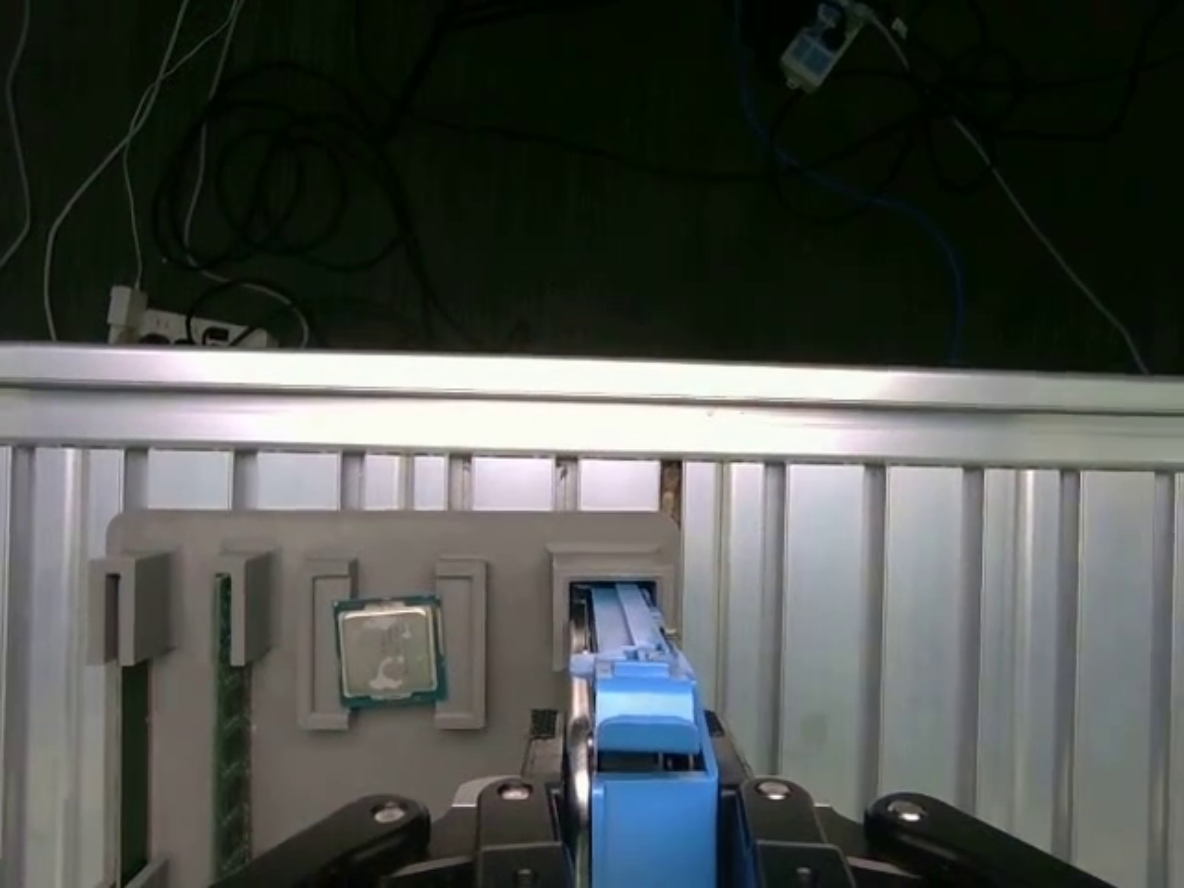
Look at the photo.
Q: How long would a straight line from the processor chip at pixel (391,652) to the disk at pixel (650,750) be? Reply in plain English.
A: The Euclidean distance from the processor chip at pixel (391,652) to the disk at pixel (650,750) measures 15 cm.
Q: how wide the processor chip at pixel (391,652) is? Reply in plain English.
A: The processor chip at pixel (391,652) measures 4 cm across.
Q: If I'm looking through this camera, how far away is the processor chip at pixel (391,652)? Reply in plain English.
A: The processor chip at pixel (391,652) appears at a camera distance of 25 cm.
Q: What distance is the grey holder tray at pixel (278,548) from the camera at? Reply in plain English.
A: The distance from the camera to the grey holder tray at pixel (278,548) is 26 cm.
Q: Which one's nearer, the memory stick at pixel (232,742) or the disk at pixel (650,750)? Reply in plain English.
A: When the memory stick at pixel (232,742) and the disk at pixel (650,750) are compared by distance to the camera, the closer is the disk.
